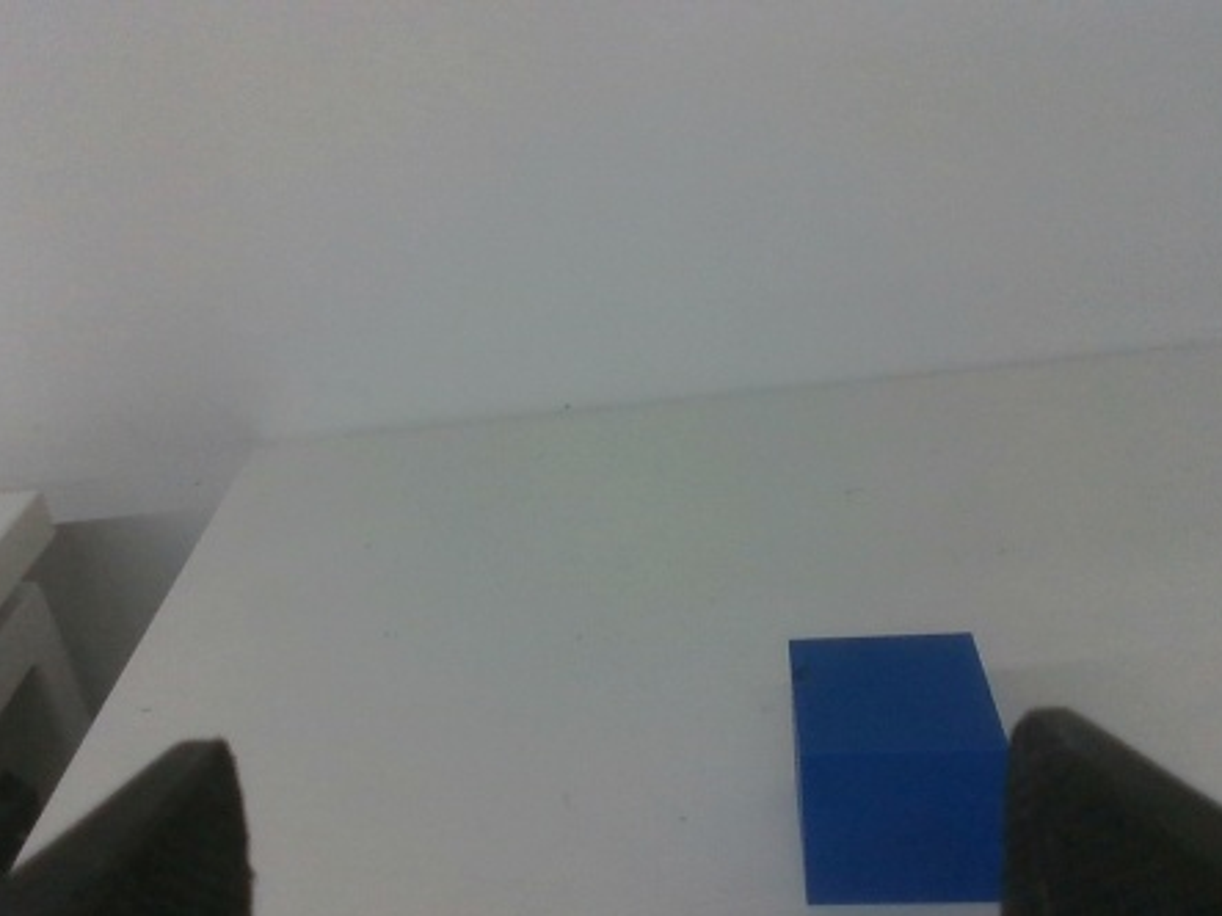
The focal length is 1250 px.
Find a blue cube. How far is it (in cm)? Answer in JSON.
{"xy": [895, 760], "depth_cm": 30.4}
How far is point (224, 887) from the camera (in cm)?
11.0
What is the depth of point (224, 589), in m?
0.538
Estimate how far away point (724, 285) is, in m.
0.621
